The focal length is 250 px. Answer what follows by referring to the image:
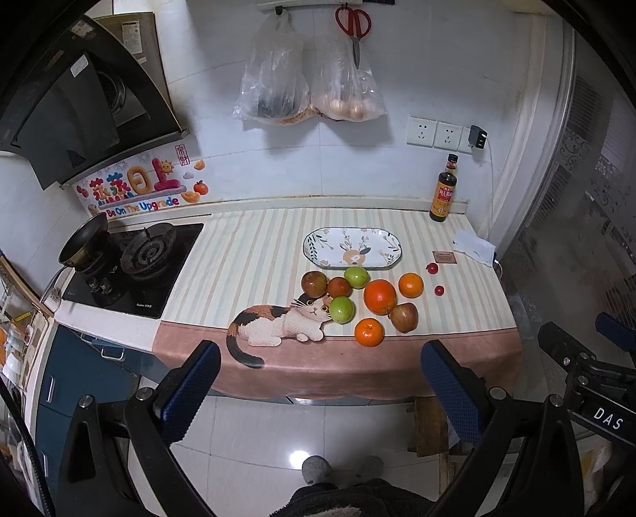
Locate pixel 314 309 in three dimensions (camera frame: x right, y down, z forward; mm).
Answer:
(-13, 93, 579)

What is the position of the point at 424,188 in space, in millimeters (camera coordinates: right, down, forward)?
(364, -283, 757)

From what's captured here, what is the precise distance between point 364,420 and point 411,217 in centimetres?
96.0

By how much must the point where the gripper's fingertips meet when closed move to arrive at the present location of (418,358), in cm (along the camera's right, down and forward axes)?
(21.9, 16.0, 34.9)

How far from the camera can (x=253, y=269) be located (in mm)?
667

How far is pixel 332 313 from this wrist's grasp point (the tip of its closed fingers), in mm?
407

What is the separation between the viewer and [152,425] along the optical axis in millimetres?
50

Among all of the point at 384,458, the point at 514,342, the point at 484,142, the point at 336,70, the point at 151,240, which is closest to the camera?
the point at 336,70

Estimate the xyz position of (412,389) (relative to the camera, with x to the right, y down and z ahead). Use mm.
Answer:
(240, 306, 540)

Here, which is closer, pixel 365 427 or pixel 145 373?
pixel 145 373

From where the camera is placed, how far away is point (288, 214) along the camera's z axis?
821mm

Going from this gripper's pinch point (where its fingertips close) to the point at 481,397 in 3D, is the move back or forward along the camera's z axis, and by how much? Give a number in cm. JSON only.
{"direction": "back", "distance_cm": 6.7}

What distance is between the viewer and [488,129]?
53.7 cm

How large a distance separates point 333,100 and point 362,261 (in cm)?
42.7

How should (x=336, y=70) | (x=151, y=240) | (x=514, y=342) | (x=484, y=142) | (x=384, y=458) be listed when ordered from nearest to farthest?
(x=336, y=70) → (x=514, y=342) → (x=484, y=142) → (x=151, y=240) → (x=384, y=458)

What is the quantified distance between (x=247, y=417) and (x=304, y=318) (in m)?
0.88

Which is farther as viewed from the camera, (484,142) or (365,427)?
(365,427)

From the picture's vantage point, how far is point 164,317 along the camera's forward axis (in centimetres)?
56.9

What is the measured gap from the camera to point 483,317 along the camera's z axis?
1.732ft

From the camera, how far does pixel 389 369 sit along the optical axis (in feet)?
1.55

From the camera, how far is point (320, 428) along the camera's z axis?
3.331 feet

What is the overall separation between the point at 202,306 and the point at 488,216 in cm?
94.6

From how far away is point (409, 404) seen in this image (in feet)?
3.45

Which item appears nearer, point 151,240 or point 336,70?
point 336,70

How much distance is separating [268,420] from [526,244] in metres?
1.35

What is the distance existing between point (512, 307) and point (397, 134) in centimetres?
70.2

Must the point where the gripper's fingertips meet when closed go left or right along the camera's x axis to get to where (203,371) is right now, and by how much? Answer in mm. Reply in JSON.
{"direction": "left", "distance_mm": 51}
